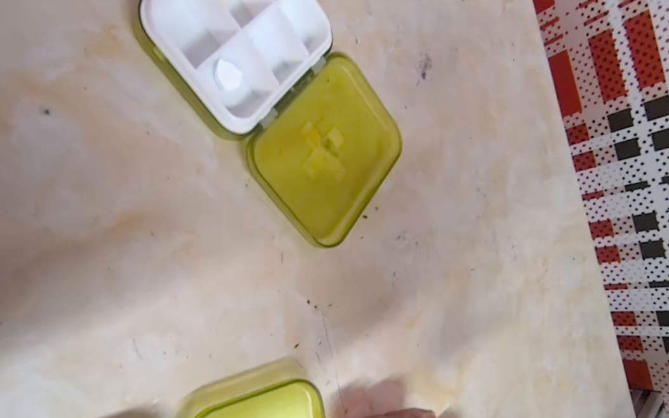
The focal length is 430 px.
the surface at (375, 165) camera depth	27 centimeters
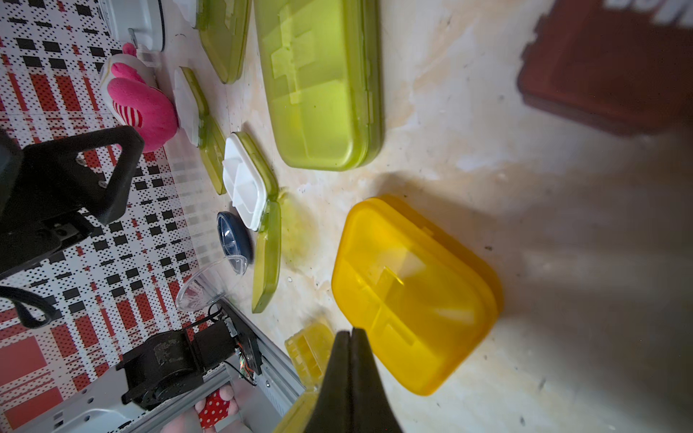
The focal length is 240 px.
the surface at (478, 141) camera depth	9 centimeters
